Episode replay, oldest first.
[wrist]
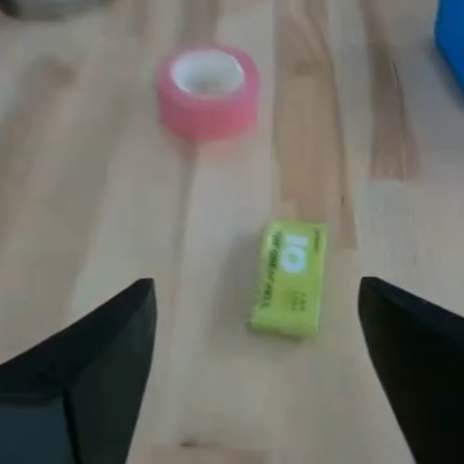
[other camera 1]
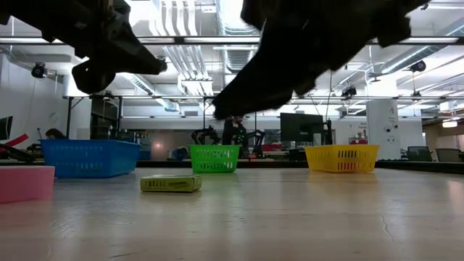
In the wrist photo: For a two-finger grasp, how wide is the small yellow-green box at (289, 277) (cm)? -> Roughly 2.7 cm.
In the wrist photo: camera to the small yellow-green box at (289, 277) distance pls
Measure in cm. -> Roughly 18.7 cm.
